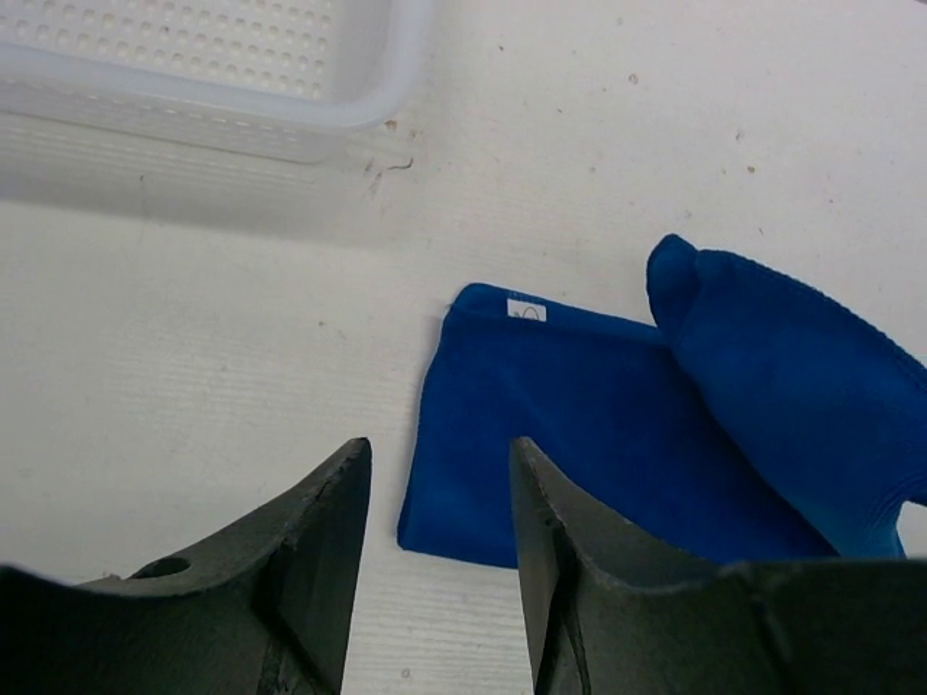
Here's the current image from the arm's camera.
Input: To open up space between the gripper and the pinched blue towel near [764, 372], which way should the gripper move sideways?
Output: left
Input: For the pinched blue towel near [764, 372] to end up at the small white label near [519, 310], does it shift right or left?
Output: left
